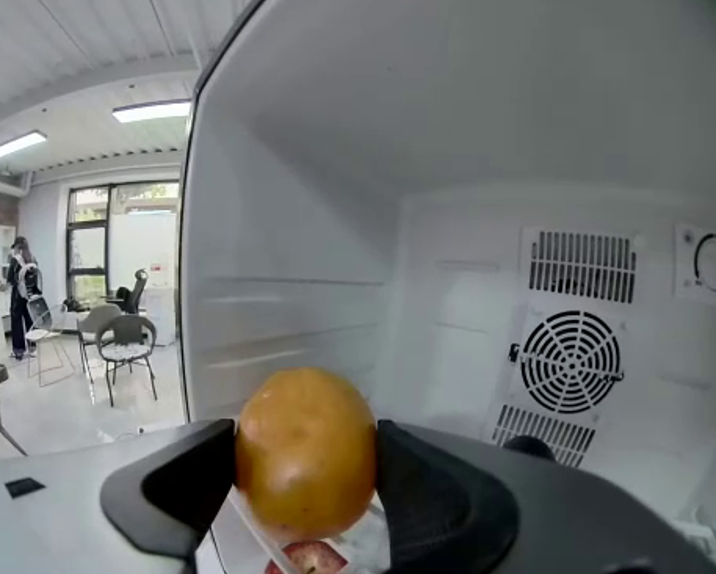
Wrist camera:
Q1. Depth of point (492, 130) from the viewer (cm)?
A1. 12.5

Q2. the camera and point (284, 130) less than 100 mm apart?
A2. no

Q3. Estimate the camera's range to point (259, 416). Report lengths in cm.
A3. 8.1

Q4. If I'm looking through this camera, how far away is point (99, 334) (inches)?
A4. 47.6

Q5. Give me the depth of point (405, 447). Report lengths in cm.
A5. 7.1

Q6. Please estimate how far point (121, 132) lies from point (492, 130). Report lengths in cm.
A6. 374.4

